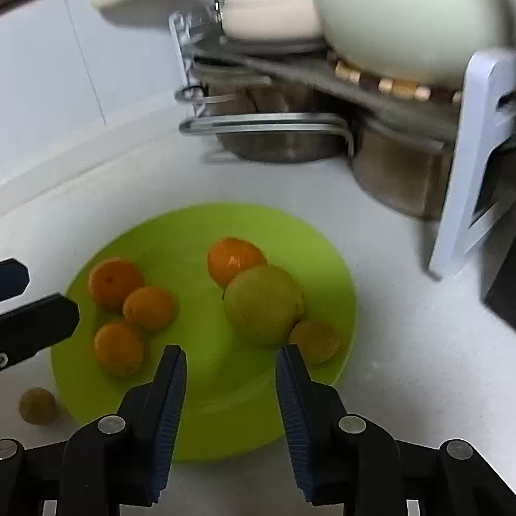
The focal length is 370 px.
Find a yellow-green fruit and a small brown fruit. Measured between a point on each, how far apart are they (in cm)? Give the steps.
Yellow-green fruit: at (263, 297), depth ~ 21.0 cm
Small brown fruit: at (313, 340), depth ~ 20.1 cm
Difference in the image plane ~ 3.7 cm
Depth difference = 21.0 - 20.1 = 0.9 cm
Distance = sqrt(difference in the image plane**2 + depth difference**2) = sqrt(3.7**2 + 0.9**2) = 3.8 cm
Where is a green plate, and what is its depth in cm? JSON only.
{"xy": [165, 218], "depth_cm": 32.6}
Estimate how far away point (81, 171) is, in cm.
46.6
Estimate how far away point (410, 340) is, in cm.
22.0
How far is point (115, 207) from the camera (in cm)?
39.3
